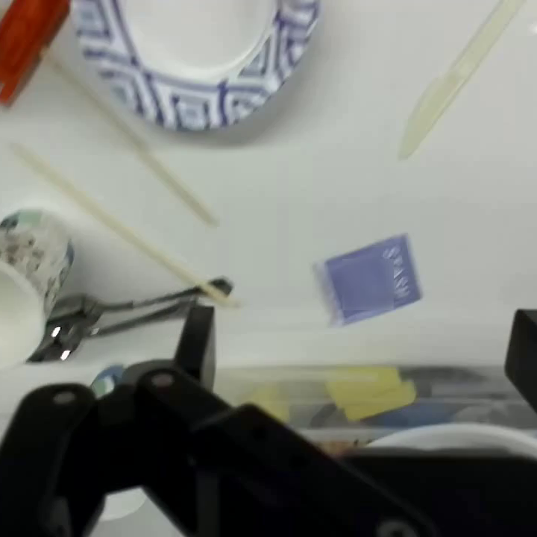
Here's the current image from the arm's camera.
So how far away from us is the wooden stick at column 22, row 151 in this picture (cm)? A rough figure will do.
42cm

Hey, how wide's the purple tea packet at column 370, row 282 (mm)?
76mm

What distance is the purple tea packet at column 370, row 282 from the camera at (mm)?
464mm

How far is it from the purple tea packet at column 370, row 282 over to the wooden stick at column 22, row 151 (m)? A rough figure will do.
0.30m

